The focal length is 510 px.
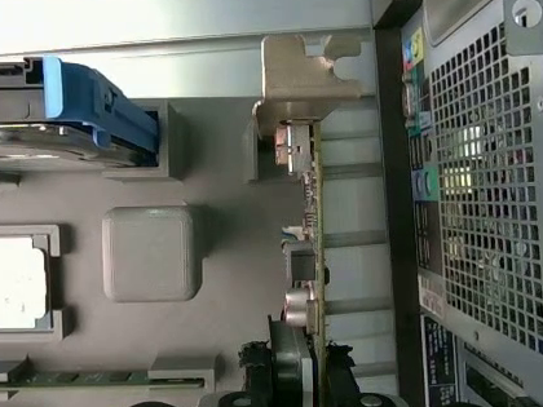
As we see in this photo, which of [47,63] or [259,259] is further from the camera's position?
[259,259]

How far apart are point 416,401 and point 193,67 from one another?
0.756 ft

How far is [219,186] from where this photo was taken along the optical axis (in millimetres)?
293

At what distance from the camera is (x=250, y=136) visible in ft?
0.85

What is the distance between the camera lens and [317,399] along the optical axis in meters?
0.13

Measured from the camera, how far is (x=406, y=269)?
0.931ft

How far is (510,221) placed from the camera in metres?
0.18

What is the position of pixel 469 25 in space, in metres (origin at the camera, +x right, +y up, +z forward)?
(0.078, 0.070, 0.200)

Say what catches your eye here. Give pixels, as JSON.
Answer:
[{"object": "gpu", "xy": [304, 246]}, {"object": "silvery bracket", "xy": [304, 79]}]

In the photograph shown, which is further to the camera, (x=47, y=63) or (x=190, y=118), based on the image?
(x=190, y=118)

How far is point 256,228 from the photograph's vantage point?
294 millimetres

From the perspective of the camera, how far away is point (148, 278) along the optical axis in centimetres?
15.3

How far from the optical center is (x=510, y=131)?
0.564ft

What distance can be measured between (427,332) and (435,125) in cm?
11.7

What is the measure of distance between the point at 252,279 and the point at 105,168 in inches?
4.03

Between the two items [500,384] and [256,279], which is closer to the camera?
[500,384]

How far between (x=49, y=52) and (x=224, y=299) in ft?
0.58

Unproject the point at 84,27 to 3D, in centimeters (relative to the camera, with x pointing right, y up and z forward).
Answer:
(-10.9, 10.2, 29.6)
